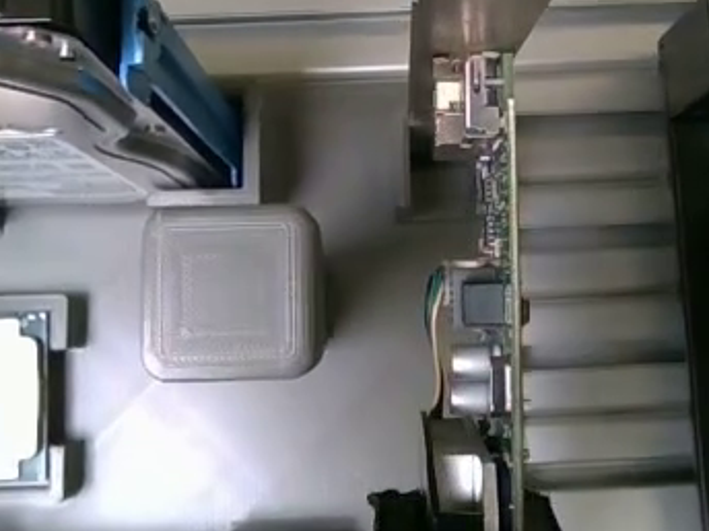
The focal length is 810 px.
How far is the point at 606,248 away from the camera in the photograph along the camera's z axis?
0.907 feet

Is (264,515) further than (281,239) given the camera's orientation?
Yes

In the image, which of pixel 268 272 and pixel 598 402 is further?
pixel 598 402

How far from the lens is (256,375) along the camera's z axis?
0.135 m

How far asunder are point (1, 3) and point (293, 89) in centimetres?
15.7

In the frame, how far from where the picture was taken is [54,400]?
275mm

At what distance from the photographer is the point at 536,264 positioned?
0.278 m

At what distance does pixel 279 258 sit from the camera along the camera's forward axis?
13.4 centimetres

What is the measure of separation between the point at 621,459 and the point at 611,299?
54mm

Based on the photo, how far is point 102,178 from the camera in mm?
224

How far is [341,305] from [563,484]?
0.096m

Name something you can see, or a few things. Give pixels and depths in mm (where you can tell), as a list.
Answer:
- square grey block [231,295]: 134 mm
- gpu [493,229]

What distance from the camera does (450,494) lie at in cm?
13.5

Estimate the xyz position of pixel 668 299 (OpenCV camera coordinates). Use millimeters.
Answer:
(108, 12, 273)

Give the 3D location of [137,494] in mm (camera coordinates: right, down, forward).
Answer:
(-70, 74, 272)

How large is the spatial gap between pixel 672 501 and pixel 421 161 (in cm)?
14.1

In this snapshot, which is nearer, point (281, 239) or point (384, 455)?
point (281, 239)

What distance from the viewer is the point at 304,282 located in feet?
0.439
